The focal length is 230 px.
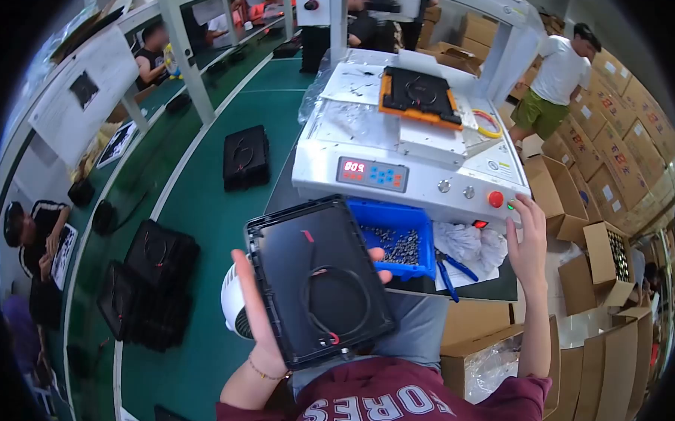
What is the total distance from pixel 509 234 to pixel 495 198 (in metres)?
0.068

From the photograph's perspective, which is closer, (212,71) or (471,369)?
(471,369)

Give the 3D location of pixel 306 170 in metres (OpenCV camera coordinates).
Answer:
(-0.052, -0.068, 0.382)

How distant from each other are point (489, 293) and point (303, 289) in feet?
1.398

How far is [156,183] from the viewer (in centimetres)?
58.3

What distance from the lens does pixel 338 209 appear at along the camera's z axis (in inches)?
9.91

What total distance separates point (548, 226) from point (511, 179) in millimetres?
1466

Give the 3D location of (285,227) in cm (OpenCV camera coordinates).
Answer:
(-5.4, 1.7, 23.8)

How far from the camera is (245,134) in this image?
59.4 cm

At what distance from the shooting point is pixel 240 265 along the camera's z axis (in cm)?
20.8

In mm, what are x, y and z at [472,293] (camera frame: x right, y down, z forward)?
(293, 175, 409)

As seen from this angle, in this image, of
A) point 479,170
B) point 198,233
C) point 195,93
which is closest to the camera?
point 479,170

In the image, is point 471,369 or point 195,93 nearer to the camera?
point 471,369

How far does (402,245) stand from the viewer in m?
0.440

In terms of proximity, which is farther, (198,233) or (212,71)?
(212,71)

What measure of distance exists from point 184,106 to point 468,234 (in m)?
1.207

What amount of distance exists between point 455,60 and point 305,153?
2408 millimetres

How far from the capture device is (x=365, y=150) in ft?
1.210

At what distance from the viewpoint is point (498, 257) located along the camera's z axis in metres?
0.387

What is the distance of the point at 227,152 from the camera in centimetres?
56.0

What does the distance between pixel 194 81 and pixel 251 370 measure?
774mm

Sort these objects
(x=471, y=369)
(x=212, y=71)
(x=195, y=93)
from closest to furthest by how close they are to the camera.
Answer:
(x=471, y=369) < (x=195, y=93) < (x=212, y=71)

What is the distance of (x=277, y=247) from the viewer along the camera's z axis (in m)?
0.225
